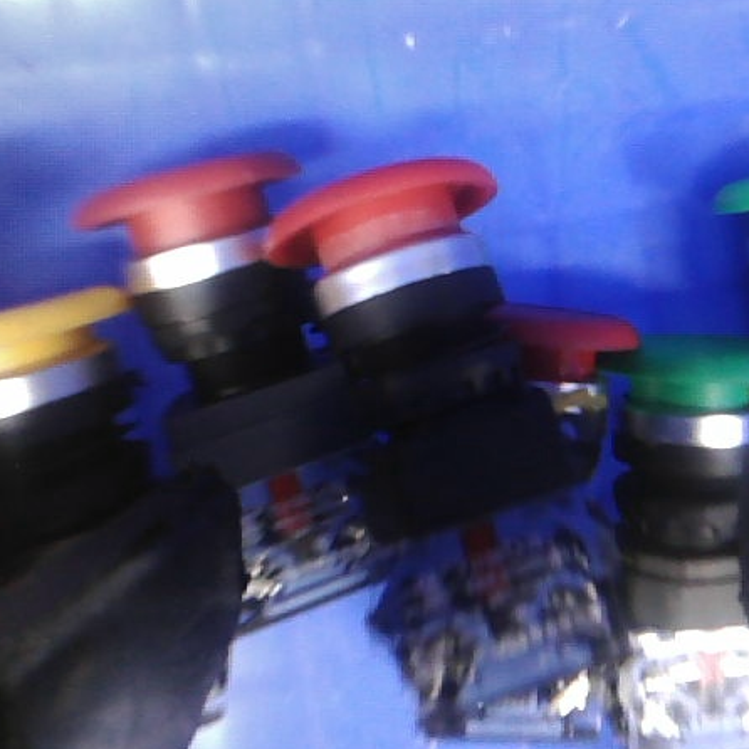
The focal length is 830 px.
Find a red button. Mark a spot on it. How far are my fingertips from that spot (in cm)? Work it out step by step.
Where the fingertips would meet: at (481, 568), depth ≈ 11.6 cm
Red button: at (205, 200), depth ≈ 12.9 cm
Ahead = object depth - fingertip depth = 12.9 - 11.6 = 1.3 cm
Right of the fingertips ≈ -4.3 cm
Down from the fingertips ≈ -5.4 cm
Distance = √(ahead² + right² + down²) = √(1.3² + (-4.3)² + (-5.4)²) = 7.0 cm
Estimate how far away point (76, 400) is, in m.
0.13
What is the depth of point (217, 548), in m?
0.11
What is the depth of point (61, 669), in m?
0.07
